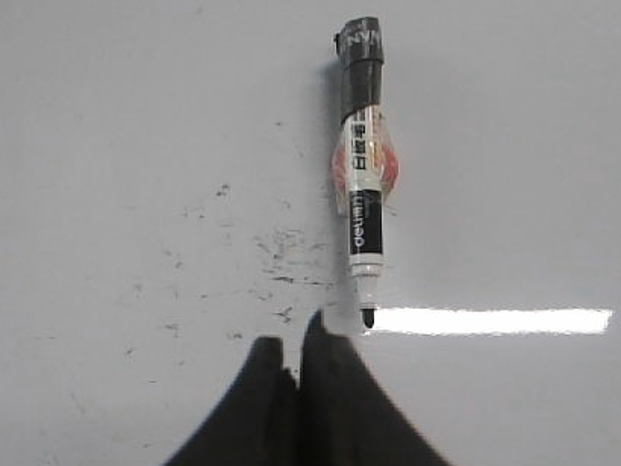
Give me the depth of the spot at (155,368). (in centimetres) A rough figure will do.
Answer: 33 centimetres
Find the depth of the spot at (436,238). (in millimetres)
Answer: 340 millimetres
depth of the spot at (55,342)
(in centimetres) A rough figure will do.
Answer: 33 centimetres
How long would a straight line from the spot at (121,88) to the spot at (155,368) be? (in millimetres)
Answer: 133 millimetres
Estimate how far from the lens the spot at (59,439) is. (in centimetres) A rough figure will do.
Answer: 33 centimetres
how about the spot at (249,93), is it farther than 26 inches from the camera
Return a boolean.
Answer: false
